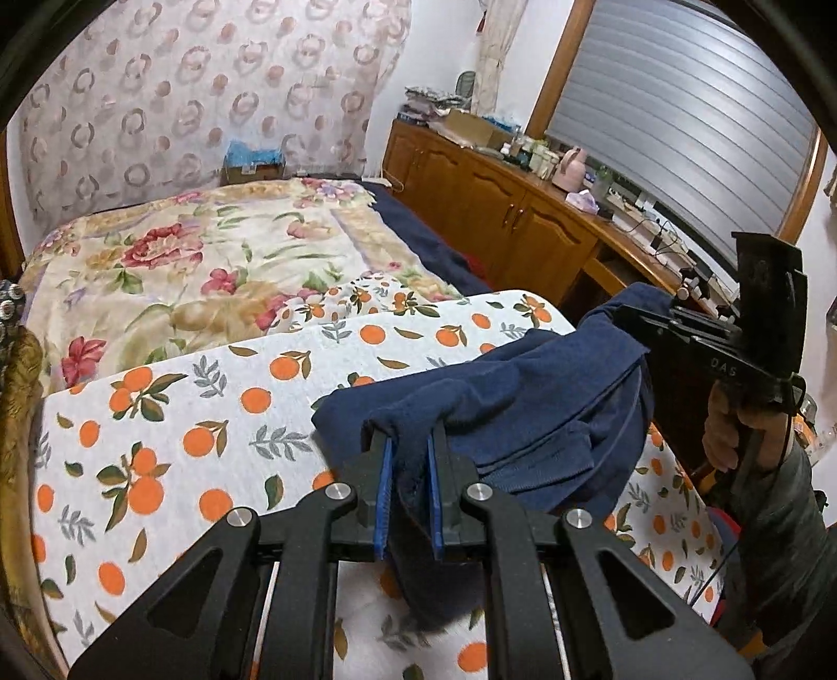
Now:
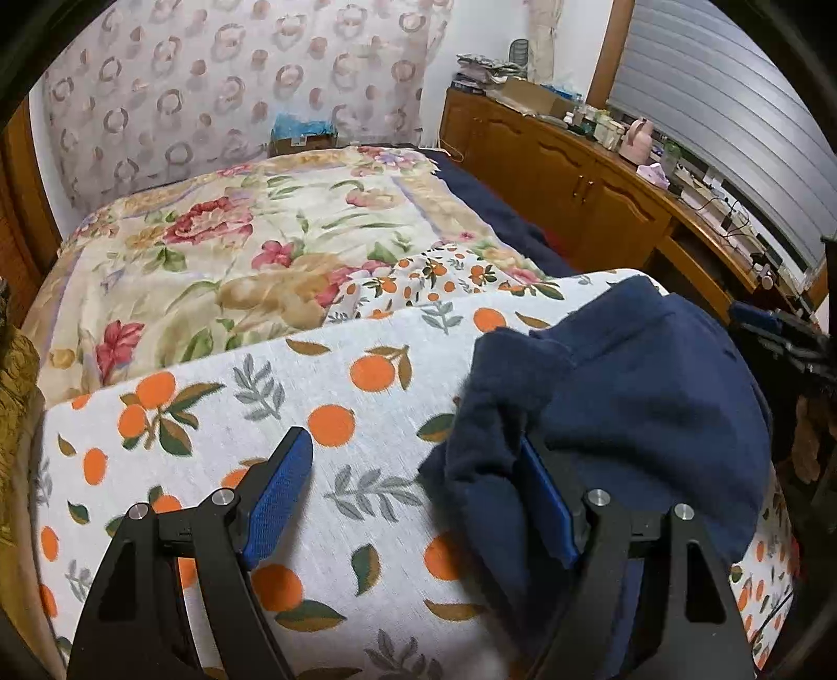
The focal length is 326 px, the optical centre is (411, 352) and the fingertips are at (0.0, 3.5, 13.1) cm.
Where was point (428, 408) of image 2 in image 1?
[319, 390]
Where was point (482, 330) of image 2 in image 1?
[365, 340]
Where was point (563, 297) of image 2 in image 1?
[439, 315]
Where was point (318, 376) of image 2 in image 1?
[249, 369]
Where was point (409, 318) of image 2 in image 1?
[312, 332]
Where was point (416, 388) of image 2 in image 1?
[312, 378]
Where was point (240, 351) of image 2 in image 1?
[197, 353]
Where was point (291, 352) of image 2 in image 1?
[232, 354]
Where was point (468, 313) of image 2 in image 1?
[357, 328]
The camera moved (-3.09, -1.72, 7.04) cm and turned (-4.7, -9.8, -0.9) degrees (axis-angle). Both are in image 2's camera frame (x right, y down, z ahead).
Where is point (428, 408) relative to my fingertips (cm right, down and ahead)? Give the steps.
In image 1: (319, 390)
Lens distortion: too large to triangulate
Depth by eye: about 13.9 cm
Right of the camera = (x - centre x) * depth / focal length = (428 - 411) * 13.9 / 326 = 0.7 cm
Down from the camera = (y - centre y) * depth / focal length = (408 - 352) * 13.9 / 326 = 2.4 cm
From the fingertips = (right, down, depth) - fingertips = (0.7, 2.4, 13.9) - (0.0, 3.5, 13.1) = (0.7, -1.1, 0.8) cm
Would the fingertips close on that exact spot? maybe
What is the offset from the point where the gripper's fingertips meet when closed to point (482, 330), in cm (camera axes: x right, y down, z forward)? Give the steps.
In image 1: (365, 340)
Lens distortion: small
Corrected for the turn = (365, 340) rotated by (4.7, 9.8, 0.9) degrees = (421, 313)
Parallax in x = 421 - 482 = -61 px
Pixels from centre = 421 - 411 = 10 px
Depth = (focal length * move right - pixels from centre * move ahead) / parallax = (326 * (-3.09) - 10 * 7.04) / (-61) = (-1007.34 - 70.4) / (-61) = -1077.74 / (-61) = 17.7 cm
Right of the camera = (x - centre x) * depth / focal length = (482 - 411) * 17.7 / 326 = 3.9 cm
Down from the camera = (y - centre y) * depth / focal length = (330 - 352) * 17.7 / 326 = -1.2 cm
From the fingertips = (right, down, depth) - fingertips = (3.9, -1.2, 17.7) - (0.0, 3.5, 13.1) = (3.9, -4.7, 4.6) cm
Would the fingertips close on that exact spot? no
